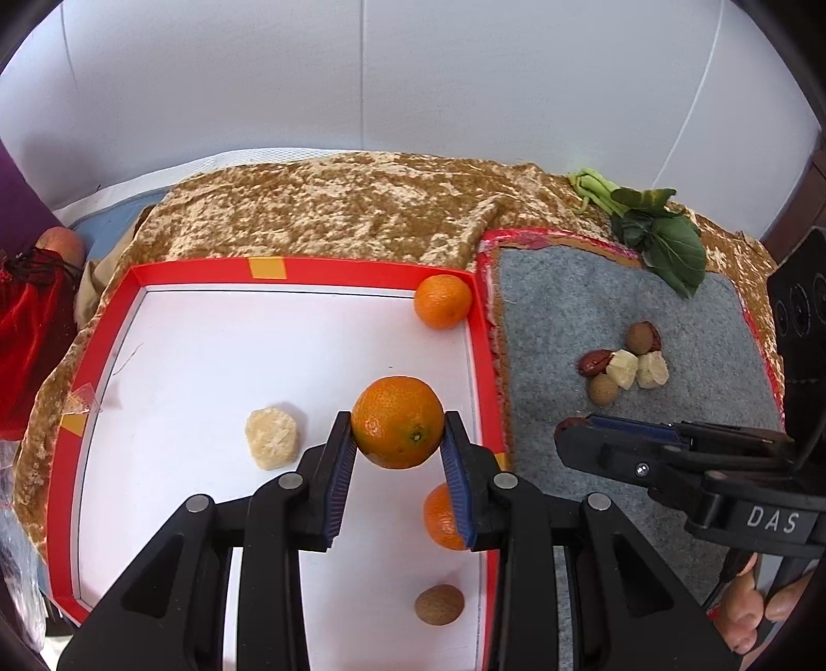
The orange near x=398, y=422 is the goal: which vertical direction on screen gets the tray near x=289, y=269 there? down
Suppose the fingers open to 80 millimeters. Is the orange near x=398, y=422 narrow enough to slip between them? yes
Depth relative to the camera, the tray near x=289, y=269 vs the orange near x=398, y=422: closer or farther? farther
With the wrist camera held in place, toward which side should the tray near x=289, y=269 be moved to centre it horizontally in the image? right
